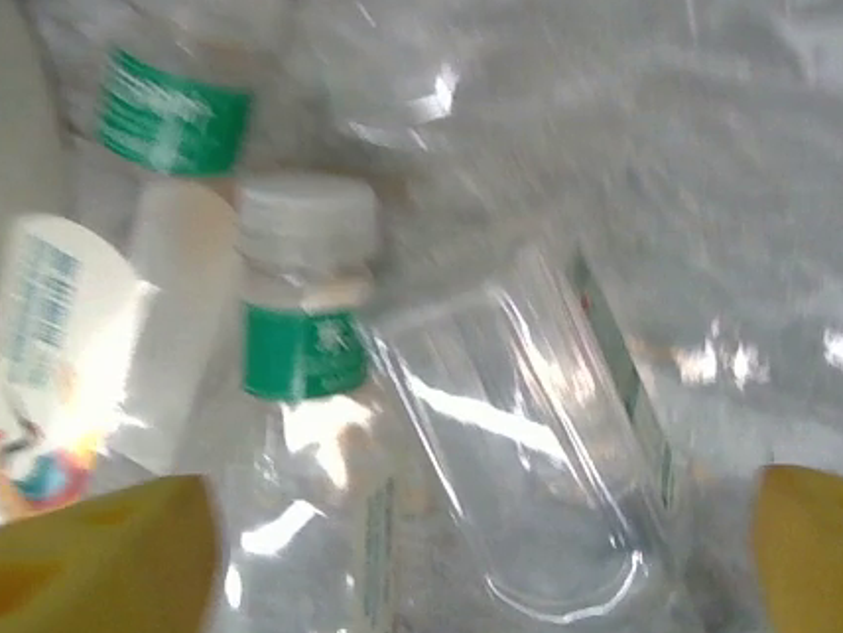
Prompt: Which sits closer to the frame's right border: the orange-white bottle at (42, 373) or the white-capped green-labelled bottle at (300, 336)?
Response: the white-capped green-labelled bottle

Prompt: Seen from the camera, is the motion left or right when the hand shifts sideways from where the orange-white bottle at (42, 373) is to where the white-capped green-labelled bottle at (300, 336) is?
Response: right

